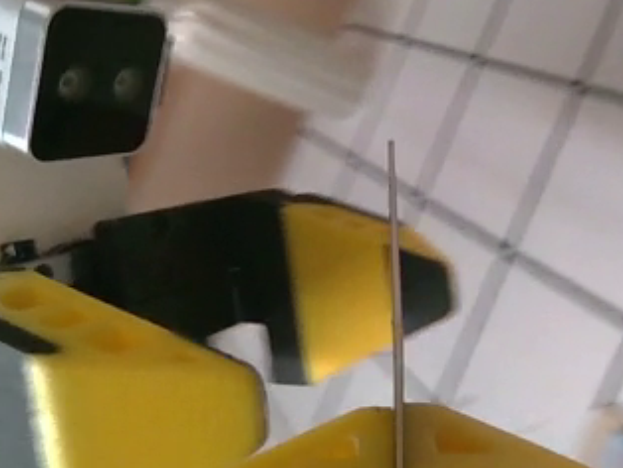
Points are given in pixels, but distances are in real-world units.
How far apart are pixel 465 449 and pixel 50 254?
0.522 ft

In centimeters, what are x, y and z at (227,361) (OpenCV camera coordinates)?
(-1.5, 2.3, 14.6)

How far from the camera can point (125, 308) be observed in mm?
222

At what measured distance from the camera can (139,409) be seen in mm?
140

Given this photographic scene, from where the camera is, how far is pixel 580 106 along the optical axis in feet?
1.356

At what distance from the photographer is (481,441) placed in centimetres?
8.1

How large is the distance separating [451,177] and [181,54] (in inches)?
8.42

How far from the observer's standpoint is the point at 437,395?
458 millimetres

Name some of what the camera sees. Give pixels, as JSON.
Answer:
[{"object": "card", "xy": [395, 252]}]

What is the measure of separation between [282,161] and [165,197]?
0.113 m

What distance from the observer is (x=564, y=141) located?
418 millimetres

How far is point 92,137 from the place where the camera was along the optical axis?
0.697 ft

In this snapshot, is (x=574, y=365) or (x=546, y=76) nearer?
(x=574, y=365)

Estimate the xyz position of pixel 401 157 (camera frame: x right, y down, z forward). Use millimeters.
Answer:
(64, -54, 551)

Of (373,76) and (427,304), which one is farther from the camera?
(373,76)

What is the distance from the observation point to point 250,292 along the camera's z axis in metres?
0.260

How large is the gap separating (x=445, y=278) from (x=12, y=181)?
0.120 meters
